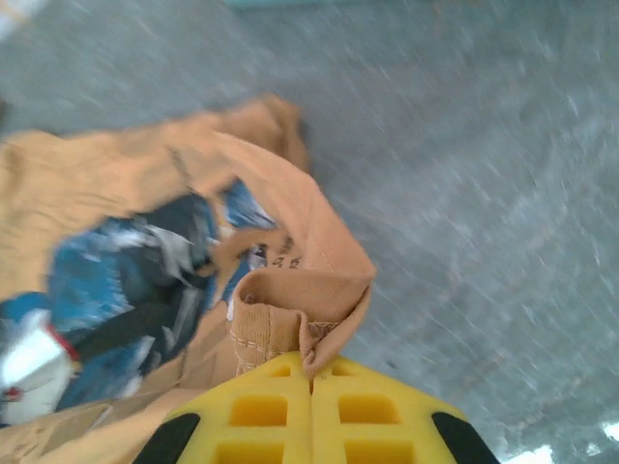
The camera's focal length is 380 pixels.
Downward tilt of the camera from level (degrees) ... 72 degrees
